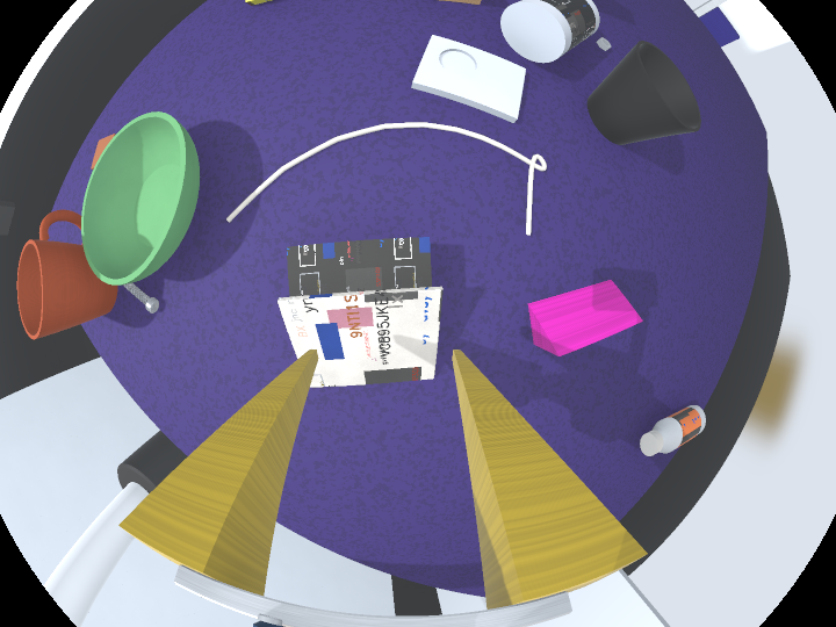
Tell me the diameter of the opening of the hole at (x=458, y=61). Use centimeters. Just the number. 3.2
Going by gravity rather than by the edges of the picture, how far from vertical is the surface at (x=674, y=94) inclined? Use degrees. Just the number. 9
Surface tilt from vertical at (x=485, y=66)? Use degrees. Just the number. 90
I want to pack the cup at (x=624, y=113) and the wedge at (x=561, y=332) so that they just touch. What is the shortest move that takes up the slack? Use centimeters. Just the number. 14.1
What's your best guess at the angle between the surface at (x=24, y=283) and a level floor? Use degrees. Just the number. 89
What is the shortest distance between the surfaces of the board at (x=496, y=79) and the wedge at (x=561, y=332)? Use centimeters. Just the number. 14.9
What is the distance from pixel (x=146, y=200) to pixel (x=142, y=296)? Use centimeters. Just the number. 8.4
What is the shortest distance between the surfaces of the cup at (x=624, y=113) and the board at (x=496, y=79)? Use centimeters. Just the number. 7.3
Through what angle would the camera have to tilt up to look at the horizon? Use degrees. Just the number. 79
